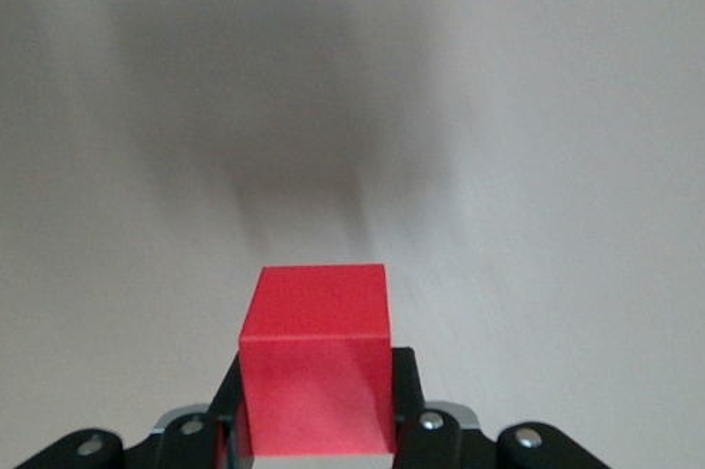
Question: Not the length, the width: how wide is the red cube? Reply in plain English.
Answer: Looks like 0.034 meters.

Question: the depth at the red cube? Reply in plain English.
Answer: Estimated at 0.124 meters.

